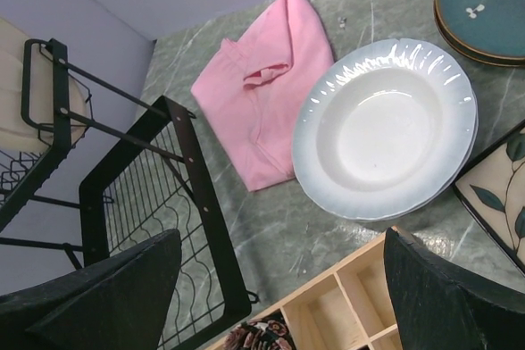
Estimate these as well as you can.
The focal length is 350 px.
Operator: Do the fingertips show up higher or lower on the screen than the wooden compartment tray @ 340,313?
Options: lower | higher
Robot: higher
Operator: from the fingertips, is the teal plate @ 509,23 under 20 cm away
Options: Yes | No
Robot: No
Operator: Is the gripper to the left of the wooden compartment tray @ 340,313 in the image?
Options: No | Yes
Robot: Yes
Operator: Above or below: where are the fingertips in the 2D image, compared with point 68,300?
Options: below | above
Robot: above
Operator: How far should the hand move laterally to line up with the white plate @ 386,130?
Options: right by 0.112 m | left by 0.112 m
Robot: right by 0.112 m
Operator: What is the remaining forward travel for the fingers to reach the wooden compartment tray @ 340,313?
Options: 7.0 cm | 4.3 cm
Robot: 7.0 cm
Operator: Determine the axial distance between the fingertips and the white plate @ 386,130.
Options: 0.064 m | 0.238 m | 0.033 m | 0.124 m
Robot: 0.238 m
